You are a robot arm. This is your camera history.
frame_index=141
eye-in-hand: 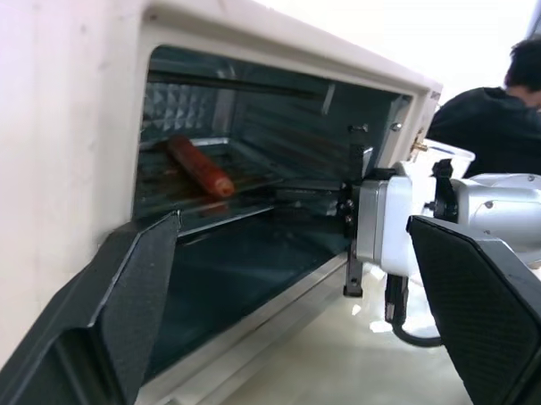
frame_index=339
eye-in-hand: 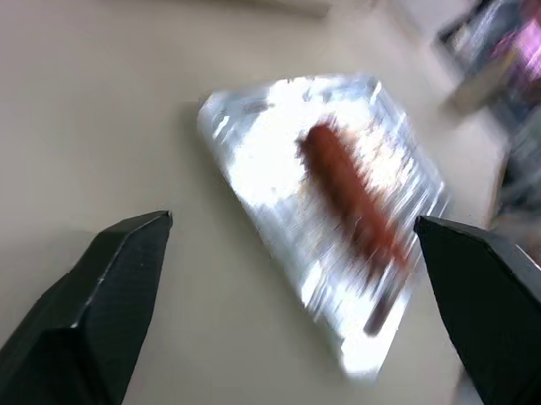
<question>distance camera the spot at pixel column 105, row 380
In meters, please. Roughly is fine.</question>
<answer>~0.06 m.</answer>
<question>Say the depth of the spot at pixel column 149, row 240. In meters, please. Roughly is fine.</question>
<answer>~0.08 m.</answer>
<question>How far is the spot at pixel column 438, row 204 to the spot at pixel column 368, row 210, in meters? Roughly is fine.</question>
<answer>~0.11 m.</answer>
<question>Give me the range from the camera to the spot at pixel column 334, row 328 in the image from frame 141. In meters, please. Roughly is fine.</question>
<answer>~0.29 m.</answer>
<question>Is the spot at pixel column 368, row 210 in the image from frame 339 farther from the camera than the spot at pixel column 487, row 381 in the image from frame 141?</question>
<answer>Yep.</answer>
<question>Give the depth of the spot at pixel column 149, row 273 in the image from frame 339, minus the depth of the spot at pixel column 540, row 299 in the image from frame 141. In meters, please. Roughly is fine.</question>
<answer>0.02 m.</answer>
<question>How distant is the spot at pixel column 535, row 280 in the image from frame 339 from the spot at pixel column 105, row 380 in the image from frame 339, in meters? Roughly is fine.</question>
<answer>~0.08 m.</answer>
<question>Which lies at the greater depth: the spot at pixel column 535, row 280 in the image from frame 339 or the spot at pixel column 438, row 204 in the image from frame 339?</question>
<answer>The spot at pixel column 438, row 204 in the image from frame 339.</answer>
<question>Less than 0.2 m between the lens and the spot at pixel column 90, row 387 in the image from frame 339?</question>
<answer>Yep.</answer>
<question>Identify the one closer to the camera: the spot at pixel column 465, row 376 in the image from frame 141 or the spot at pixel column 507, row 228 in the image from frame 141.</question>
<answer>The spot at pixel column 465, row 376 in the image from frame 141.</answer>
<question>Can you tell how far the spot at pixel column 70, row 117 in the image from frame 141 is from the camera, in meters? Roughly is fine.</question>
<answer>~0.09 m.</answer>
